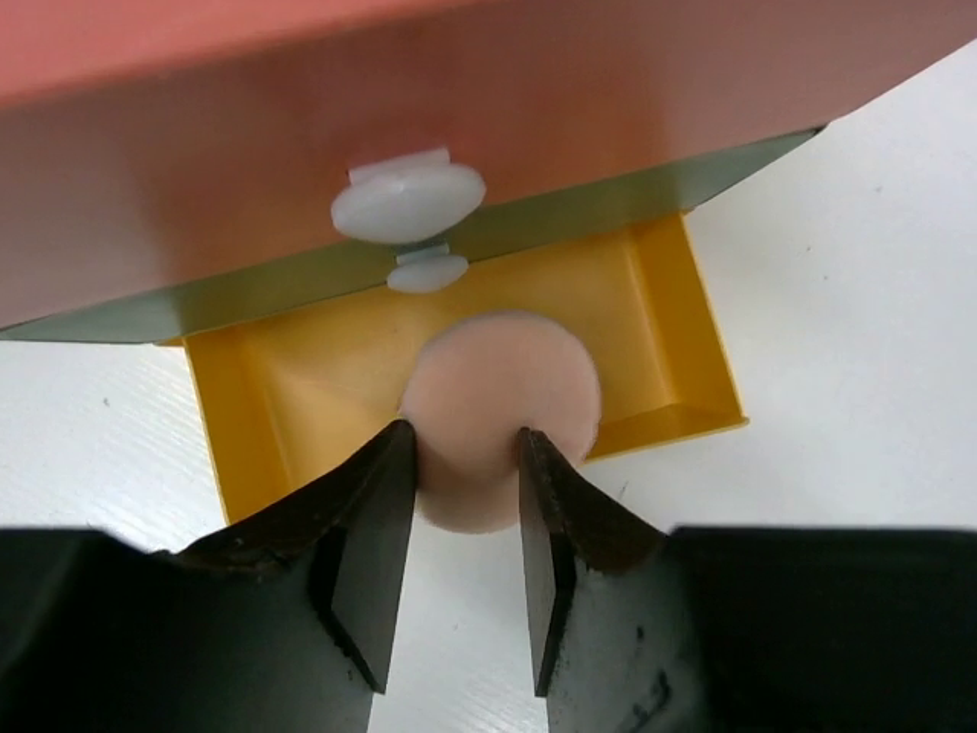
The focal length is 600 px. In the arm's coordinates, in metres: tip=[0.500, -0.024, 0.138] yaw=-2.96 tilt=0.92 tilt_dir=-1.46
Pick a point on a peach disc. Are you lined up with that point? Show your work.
Peach disc: at (496, 400)
Going straight down, the gripper lands at: (464, 438)
Gap right in the picture ~ 0.008 m
Gap up in the picture ~ 0.010 m
Picture right, in the arm's axes = (cos(yaw), sin(yaw)) = (cos(-2.96), sin(-2.96)) = (-0.984, -0.181)
Picture up, in the arm's axes = (-sin(yaw), cos(yaw)) = (0.181, -0.984)
Move = gap right * picture right + gap up * picture up = 0.008 * (-0.984, -0.181) + 0.010 * (0.181, -0.984) = (-0.006, -0.011) m
Goal = tip + move = (0.500, -0.024) + (-0.006, -0.011) = (0.494, -0.035) m
Length of the move = sqrt((-0.006)**2 + (-0.011)**2) = 0.013 m
Lined up (within 0.02 m)? 0.013 < 0.02, so yes
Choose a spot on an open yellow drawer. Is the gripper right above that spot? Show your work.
Open yellow drawer: at (673, 321)
Going straight down, the gripper lands at: (464, 438)
Gap right in the picture ~ 0.091 m
Gap up in the picture ~ 0.041 m
Picture right, in the arm's axes = (cos(yaw), sin(yaw)) = (cos(-2.96), sin(-2.96)) = (-0.984, -0.181)
Picture up, in the arm's axes = (-sin(yaw), cos(yaw)) = (0.181, -0.984)
Move = gap right * picture right + gap up * picture up = 0.091 * (-0.984, -0.181) + 0.041 * (0.181, -0.984) = (-0.082, -0.057) m
Goal = tip + move = (0.500, -0.024) + (-0.082, -0.057) = (0.418, -0.081) m
Length of the move = sqrt((-0.082)**2 + (-0.057)**2) = 0.100 m
Lined up (within 0.02 m)? 0.100 >= 0.02, so no
